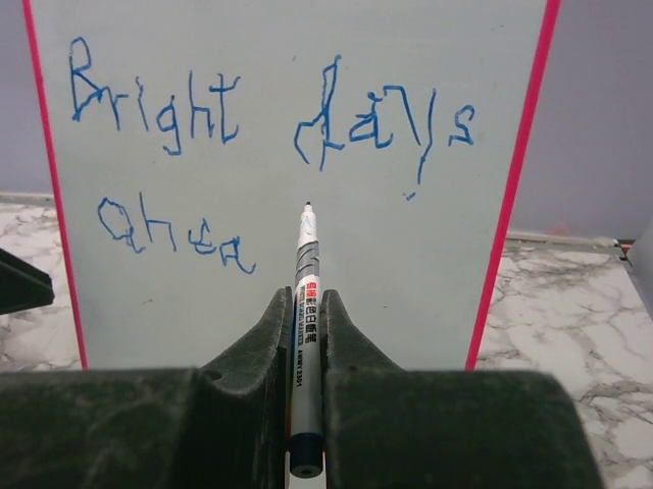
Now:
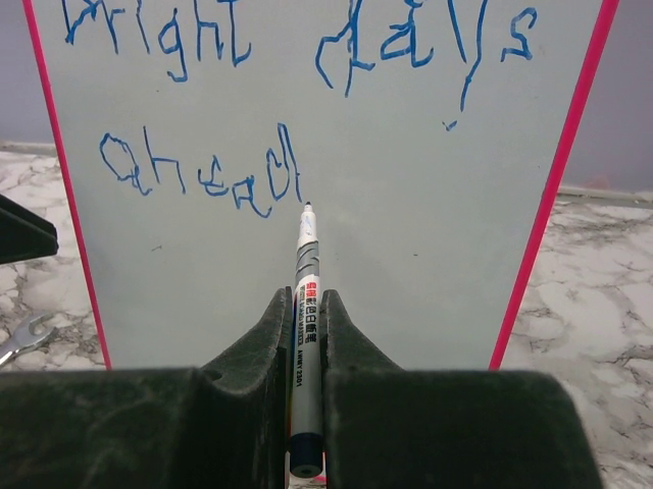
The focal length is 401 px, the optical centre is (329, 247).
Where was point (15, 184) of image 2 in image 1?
[2, 234]
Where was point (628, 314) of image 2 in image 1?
[590, 353]
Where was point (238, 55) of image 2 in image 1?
[226, 134]
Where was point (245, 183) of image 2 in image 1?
[231, 243]
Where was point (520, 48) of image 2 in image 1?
[463, 135]
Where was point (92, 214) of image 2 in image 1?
[86, 270]
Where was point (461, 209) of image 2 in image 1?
[423, 266]
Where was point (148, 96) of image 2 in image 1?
[145, 166]
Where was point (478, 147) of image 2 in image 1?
[434, 214]
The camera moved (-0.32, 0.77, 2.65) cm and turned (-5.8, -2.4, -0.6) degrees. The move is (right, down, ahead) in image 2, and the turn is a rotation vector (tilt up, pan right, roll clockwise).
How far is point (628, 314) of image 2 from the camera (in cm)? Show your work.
Same point in image 1: (590, 353)
Lens distortion: small
Without the rotation = (590, 353) rotated by (5.8, 2.4, 0.6) degrees = (608, 316)
Parallax in x = 608 - 628 = -20 px
Pixels from centre = 608 - 329 = 279 px
Depth = (focal length * move right - pixels from centre * move ahead) / parallax = (401 * (-0.32) - 279 * 2.65) / (-20) = (-128.32 - 739.35) / (-20) = -867.67 / (-20) = 43.4 cm
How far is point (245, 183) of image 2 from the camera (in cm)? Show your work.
Same point in image 1: (231, 243)
Lens distortion: small
Without the rotation = (231, 243) rotated by (5.8, 2.4, 0.6) degrees = (248, 202)
Parallax in y = 202 - 183 = 19 px
Pixels from centre = 202 - 247 = -45 px
Depth = (focal length * move down - pixels from centre * move ahead) / parallax = (401 * 0.77 - (-45) * 2.65) / 19 = (308.77 - (-119.25)) / 19 = 428.02 / 19 = 22.5 cm
